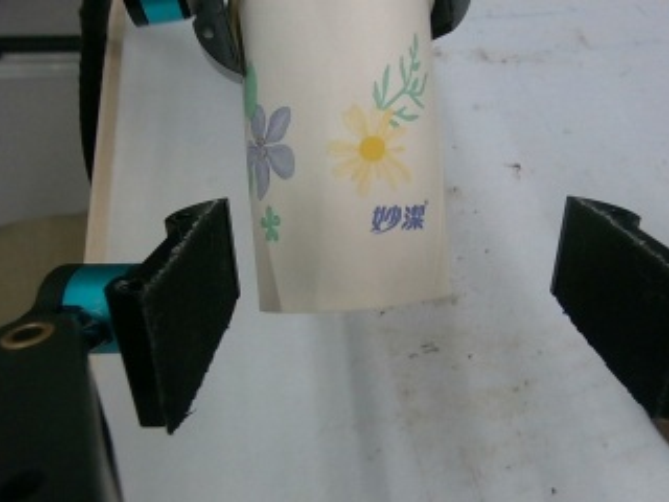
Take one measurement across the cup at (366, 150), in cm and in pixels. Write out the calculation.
True size: about 4.6 cm
Opposite edges: (247, 158), (437, 146)
Size in the image = sqrt((437 - 247)^2 + (158 - 146)^2) = 190 px
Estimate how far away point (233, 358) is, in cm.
22.3
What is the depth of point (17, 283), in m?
0.33
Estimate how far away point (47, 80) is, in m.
1.20
